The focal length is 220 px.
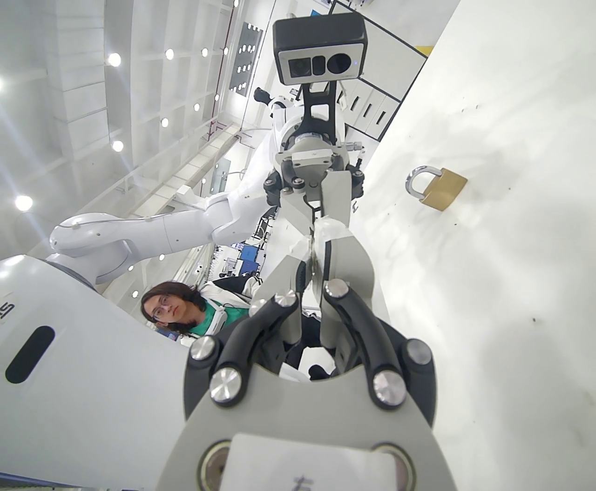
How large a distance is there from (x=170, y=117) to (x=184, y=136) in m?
0.753

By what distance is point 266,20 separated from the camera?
4.825m

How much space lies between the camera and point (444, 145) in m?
0.295

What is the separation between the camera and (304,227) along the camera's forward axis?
17.2 centimetres

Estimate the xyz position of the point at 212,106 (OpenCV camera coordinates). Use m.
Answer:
(-2.274, -3.447, 5.587)

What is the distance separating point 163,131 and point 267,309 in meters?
5.730

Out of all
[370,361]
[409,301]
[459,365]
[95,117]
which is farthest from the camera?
[95,117]

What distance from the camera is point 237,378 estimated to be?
6.0 cm

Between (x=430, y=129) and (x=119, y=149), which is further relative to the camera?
(x=119, y=149)

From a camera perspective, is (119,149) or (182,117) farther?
(182,117)

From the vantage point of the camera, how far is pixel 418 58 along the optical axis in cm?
177.9

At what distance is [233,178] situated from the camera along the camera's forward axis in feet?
19.837

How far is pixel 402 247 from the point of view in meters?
0.321

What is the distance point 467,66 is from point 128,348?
2.111ft

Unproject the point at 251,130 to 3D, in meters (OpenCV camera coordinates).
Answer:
(-1.298, -2.918, 5.892)

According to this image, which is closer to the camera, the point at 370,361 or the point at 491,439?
the point at 370,361

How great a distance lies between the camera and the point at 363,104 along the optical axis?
6.778 feet

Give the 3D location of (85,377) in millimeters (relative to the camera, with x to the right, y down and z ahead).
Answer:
(-276, 178, 258)

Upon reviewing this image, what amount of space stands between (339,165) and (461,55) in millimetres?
317

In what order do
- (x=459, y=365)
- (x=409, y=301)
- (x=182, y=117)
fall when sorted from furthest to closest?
(x=182, y=117) > (x=409, y=301) > (x=459, y=365)

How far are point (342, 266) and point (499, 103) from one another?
287mm

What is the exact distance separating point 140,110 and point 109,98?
0.614 m

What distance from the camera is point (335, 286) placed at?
0.298 ft
